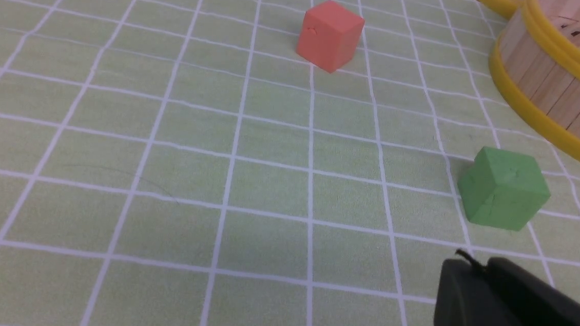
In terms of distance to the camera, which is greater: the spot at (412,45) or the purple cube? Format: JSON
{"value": null}
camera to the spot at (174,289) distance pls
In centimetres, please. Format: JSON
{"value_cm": 21.2}
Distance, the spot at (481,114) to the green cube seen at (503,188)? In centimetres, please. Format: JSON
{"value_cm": 12.2}
